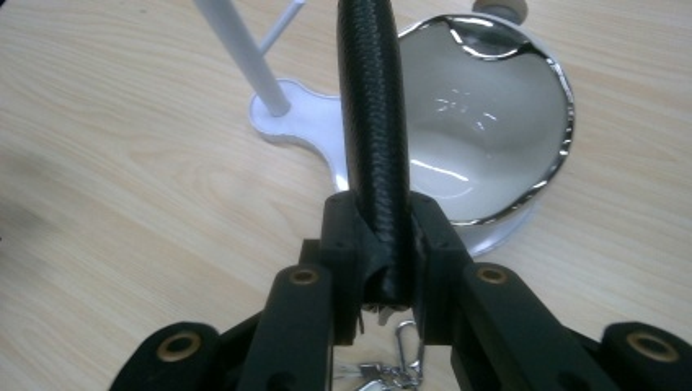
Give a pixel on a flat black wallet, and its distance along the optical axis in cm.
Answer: (372, 123), 10cm
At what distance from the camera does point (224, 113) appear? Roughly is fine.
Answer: 35cm.
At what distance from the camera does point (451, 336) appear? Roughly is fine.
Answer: 8cm.
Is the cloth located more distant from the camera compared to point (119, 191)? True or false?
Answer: No cloth visible.
